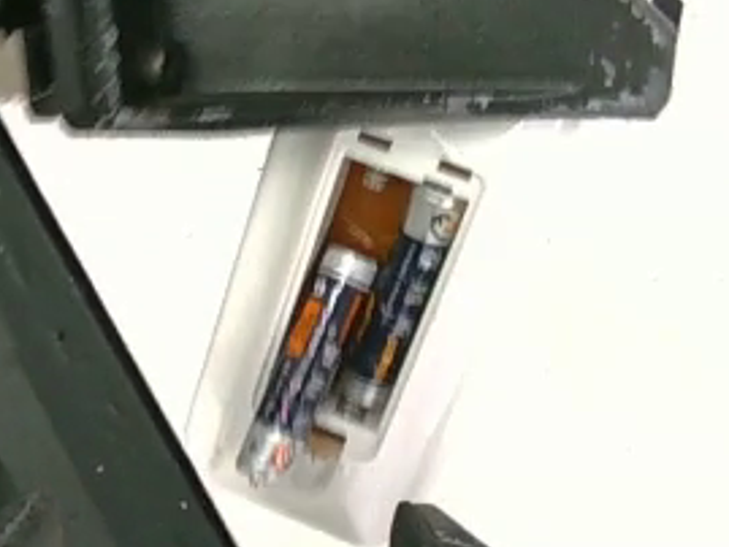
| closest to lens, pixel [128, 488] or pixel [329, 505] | pixel [329, 505] |
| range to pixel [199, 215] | 14.8 inches |
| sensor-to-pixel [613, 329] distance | 14.4 inches |
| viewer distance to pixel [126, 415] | 15.3 inches |
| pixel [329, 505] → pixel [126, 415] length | 8.4 inches |
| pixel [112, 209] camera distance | 15.0 inches |
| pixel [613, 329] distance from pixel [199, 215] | 5.8 inches |
